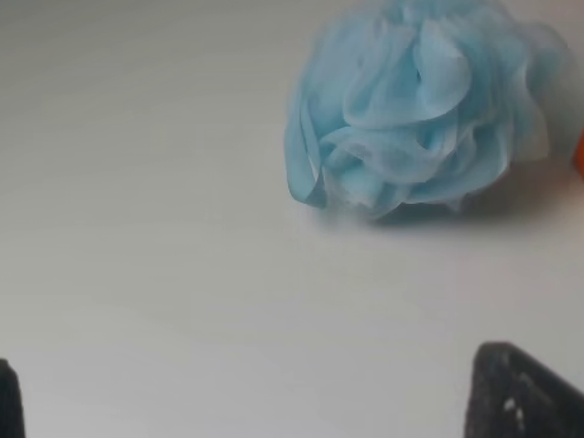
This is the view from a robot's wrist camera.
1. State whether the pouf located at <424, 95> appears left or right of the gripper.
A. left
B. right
B
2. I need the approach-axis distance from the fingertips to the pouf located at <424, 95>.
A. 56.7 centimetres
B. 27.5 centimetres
B
